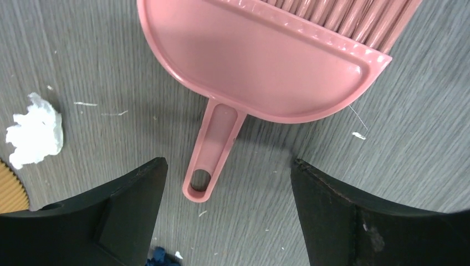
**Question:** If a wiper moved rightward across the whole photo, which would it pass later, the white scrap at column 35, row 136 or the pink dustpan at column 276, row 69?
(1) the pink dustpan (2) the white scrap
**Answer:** 1

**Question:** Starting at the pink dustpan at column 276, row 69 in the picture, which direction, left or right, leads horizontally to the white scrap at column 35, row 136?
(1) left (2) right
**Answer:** 1

